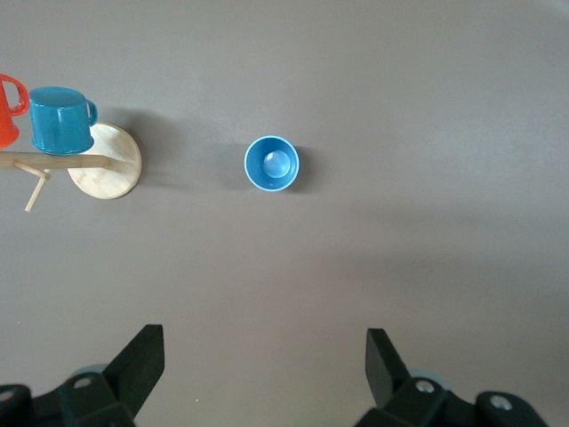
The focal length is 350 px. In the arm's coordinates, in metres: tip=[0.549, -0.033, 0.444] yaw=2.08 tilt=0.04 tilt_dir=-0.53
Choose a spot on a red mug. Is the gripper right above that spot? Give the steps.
Red mug: at (9, 131)
Spot straight below the gripper: (290, 225)
Error right in the picture ≈ -0.278 m
Error up in the picture ≈ 0.134 m
Picture right, in the arm's axes = (cos(yaw), sin(yaw)) = (cos(2.08), sin(2.08)) = (-0.487, 0.873)
Picture up, in the arm's axes = (-sin(yaw), cos(yaw)) = (-0.873, -0.487)
Move = error right × picture right + error up × picture up = -0.278 × (-0.487, 0.873) + 0.134 × (-0.873, -0.487) = (0.018, -0.308) m
Goal = tip + move = (0.549, -0.033) + (0.018, -0.308) = (0.567, -0.341) m
Distance to move = √(0.018² + (-0.308)²) = 0.309 m
Lined up (within 0.02 m)? 0.309 ≥ 0.02, so no
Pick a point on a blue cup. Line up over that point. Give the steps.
Blue cup: at (62, 115)
Spot straight below the gripper: (290, 225)
Error right in the picture ≈ -0.286 m
Error up in the picture ≈ 0.169 m
Picture right, in the arm's axes = (cos(yaw), sin(yaw)) = (cos(2.08), sin(2.08)) = (-0.487, 0.873)
Picture up, in the arm's axes = (-sin(yaw), cos(yaw)) = (-0.873, -0.487)
Move = error right × picture right + error up × picture up = -0.286 × (-0.487, 0.873) + 0.169 × (-0.873, -0.487) = (-0.008, -0.332) m
Goal = tip + move = (0.549, -0.033) + (-0.008, -0.332) = (0.541, -0.365) m
Distance to move = √((-0.008)² + (-0.332)²) = 0.332 m
Lined up before moving (within 0.02 m)? 0.332 ≥ 0.02, so no
